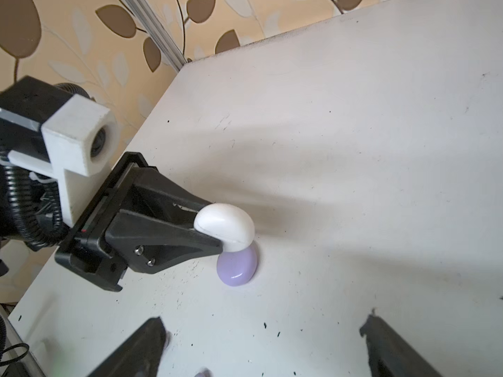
Is rightward gripper motion going to take it away from the white charging case located at 224,222? Return a boolean. -> true
If the goal is alignment with the lavender charging case located at 236,266, is the correct sideways move for the gripper right or left? -> left
